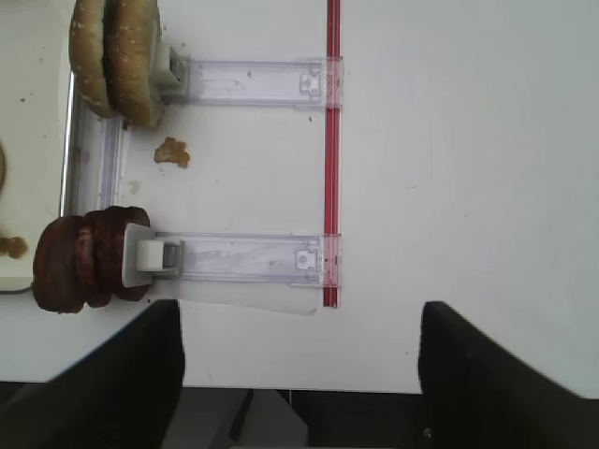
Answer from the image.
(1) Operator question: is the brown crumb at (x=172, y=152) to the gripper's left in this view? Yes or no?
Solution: yes
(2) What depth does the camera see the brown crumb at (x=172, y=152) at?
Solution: 341 mm
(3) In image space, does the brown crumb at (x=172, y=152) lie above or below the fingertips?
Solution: above
